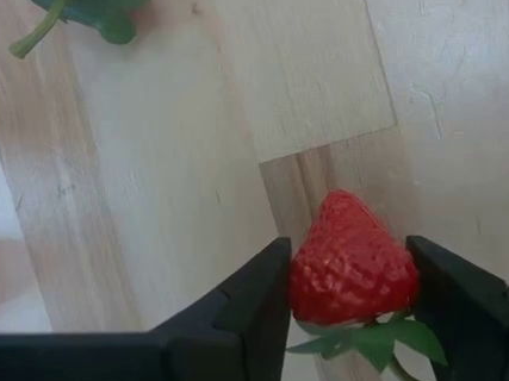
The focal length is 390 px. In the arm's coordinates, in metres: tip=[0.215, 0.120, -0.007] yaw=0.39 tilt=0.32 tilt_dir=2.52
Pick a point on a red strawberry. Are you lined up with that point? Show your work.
Red strawberry: at (352, 269)
Spot straight below the gripper: (350, 250)
Gap right in the image ~ 0.003 m
Gap up in the image ~ 0.001 m
Image right, in the arm's axes = (cos(yaw), sin(yaw)) = (cos(0.39), sin(0.39)) = (0.925, 0.380)
Image up, in the arm's axes = (-sin(yaw), cos(yaw)) = (-0.380, 0.925)
Move = gap right * image right + gap up * image up = 0.003 * (0.925, 0.380) + 0.001 * (-0.380, 0.925) = (0.002, 0.002) m
Target = tip + move = (0.215, 0.120) + (0.002, 0.002) = (0.217, 0.122) m
Length of the move = sqrt(0.002**2 + 0.002**2) = 0.003 m
Lined up (within 0.02 m)? 0.003 < 0.02, so yes
